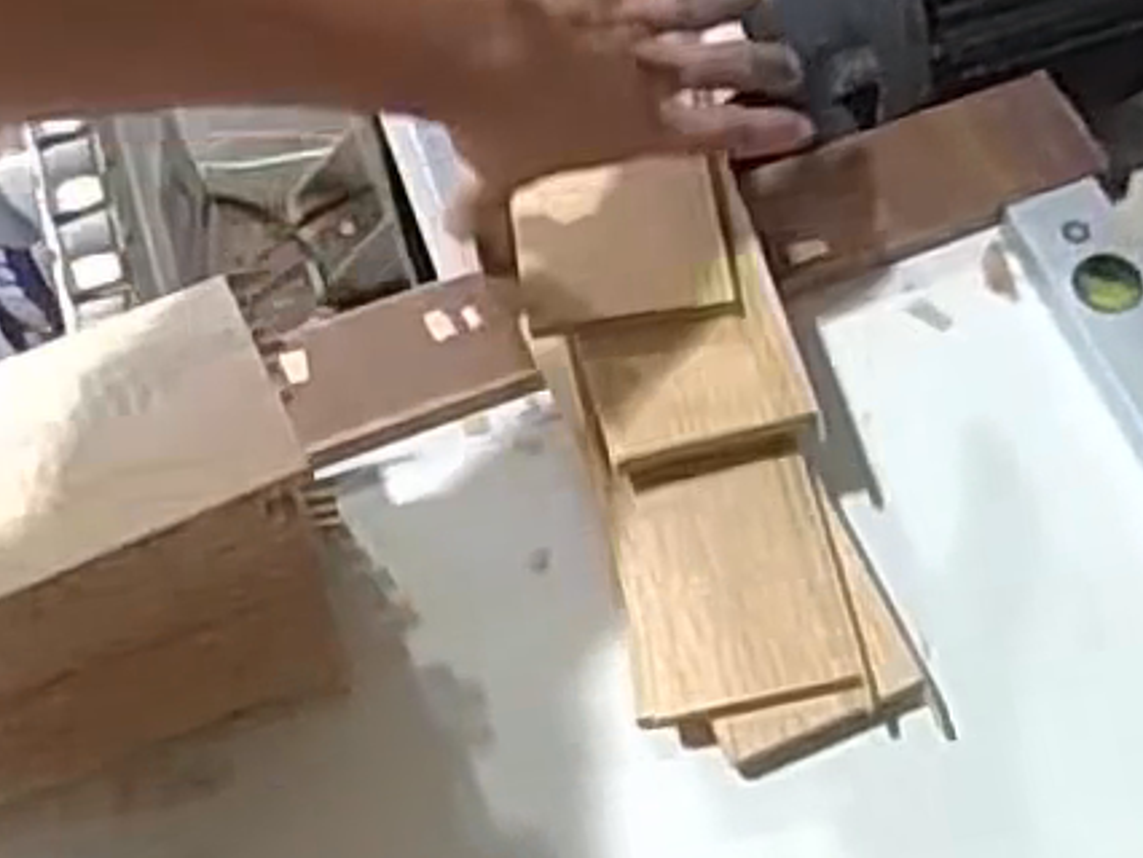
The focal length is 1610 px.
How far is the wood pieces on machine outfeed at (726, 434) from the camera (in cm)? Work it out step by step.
Endpoints: (578, 177), (800, 760)
Real size ≈ 27.2 cm
Size in the image = √((800 - 578)² + (760 - 177)²) = 624 px
Distance = focal length · real size / size in the image = 1610 · 27.2 / 624 = 70.2 cm
